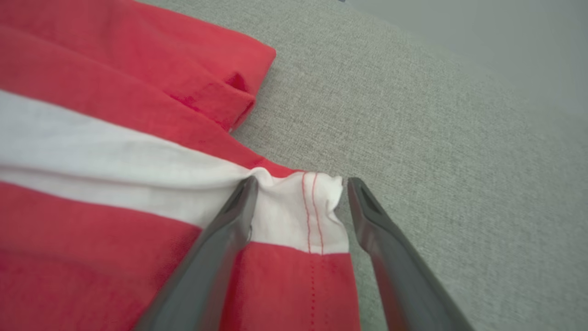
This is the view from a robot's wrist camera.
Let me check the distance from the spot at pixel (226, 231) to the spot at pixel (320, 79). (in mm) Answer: 113
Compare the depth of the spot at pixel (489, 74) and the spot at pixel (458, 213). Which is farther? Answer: spot at pixel (489, 74)
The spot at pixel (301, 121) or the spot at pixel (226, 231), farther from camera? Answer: spot at pixel (301, 121)
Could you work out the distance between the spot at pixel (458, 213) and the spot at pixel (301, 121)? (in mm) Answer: 98
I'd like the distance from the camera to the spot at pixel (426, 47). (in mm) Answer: 205
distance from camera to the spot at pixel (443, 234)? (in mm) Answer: 113
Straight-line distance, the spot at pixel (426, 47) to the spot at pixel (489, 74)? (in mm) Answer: 65
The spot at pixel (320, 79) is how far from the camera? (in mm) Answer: 148
